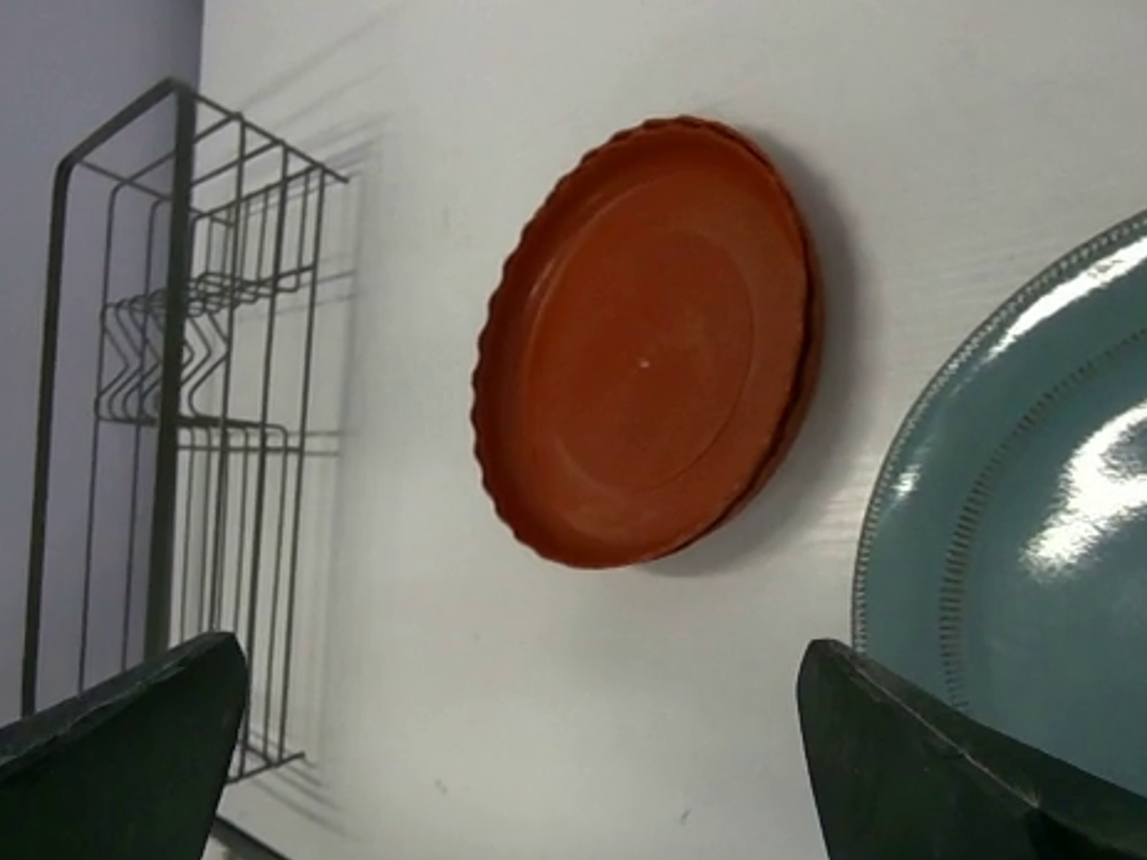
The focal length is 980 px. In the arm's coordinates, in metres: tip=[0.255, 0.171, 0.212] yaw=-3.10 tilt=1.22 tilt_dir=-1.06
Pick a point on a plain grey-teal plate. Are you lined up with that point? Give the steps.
Plain grey-teal plate: pixel (1091, 553)
Spot straight below the gripper: (1069, 655)
Offset right in the picture ~ 0.008 m
Offset up in the picture ~ 0.028 m
Picture right, in the arm's axes = (cos(yaw), sin(yaw)) = (cos(-3.10), sin(-3.10)) = (-0.999, -0.042)
Picture up, in the arm's axes = (-sin(yaw), cos(yaw)) = (0.042, -0.999)
Move = offset right * picture right + offset up * picture up = 0.008 * (-0.999, -0.042) + 0.028 * (0.042, -0.999) = (-0.007, -0.028) m
Goal = tip + move = (0.255, 0.171) + (-0.007, -0.028) = (0.248, 0.143) m
Distance to move = sqrt((-0.007)**2 + (-0.028)**2) = 0.029 m
Lined up (within 0.02 m)? 0.029 >= 0.02, so no
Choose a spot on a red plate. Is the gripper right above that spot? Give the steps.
Red plate: pixel (650, 335)
Spot straight below the gripper: (1069, 655)
Offset right in the picture ~ -0.153 m
Offset up in the picture ~ 0.126 m
Picture right, in the arm's axes = (cos(yaw), sin(yaw)) = (cos(-3.10), sin(-3.10)) = (-0.999, -0.042)
Picture up, in the arm's axes = (-sin(yaw), cos(yaw)) = (0.042, -0.999)
Move = offset right * picture right + offset up * picture up = -0.153 * (-0.999, -0.042) + 0.126 * (0.042, -0.999) = (0.158, -0.119) m
Goal = tip + move = (0.255, 0.171) + (0.158, -0.119) = (0.413, 0.052) m
Distance to move = sqrt(0.158**2 + (-0.119)**2) = 0.198 m
Lined up (within 0.02 m)? 0.198 >= 0.02, so no
